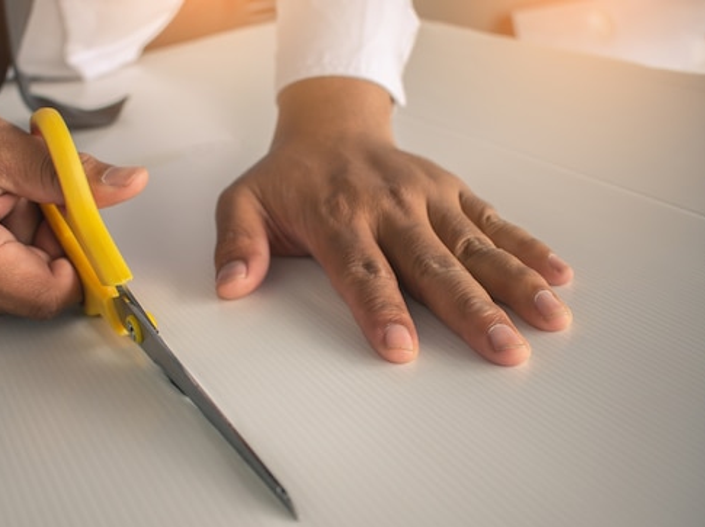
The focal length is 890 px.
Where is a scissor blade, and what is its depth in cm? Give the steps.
Position in the image: (198, 397)
Opposite edges: (119, 286), (297, 516)
Apparent size = sqrt((297 - 119)^2 + (516 - 286)^2) = 291 px
Physical size ≈ 11.8 cm
Depth = focal length * physical size / apparent size = 890 * 11.8 / 291 = 36.1 cm
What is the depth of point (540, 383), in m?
0.367
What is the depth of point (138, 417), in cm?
36.6
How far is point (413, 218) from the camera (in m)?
0.444
